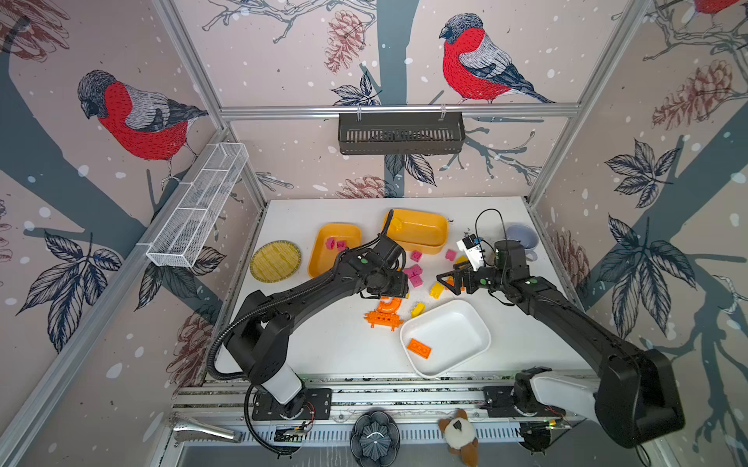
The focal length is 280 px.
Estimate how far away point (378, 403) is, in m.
0.757
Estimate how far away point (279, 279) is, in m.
0.975
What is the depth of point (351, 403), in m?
0.757
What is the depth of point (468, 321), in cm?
89.0
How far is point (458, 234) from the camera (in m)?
1.120
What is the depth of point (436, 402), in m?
0.758
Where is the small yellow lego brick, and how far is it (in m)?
(418, 309), 0.901 m
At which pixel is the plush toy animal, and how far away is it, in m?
(459, 431), 0.677 m
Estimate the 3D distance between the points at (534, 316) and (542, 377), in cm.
15.6
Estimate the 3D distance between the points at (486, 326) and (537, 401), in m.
0.216
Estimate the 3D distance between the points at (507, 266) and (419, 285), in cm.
37.6
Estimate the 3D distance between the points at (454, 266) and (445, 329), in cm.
20.4
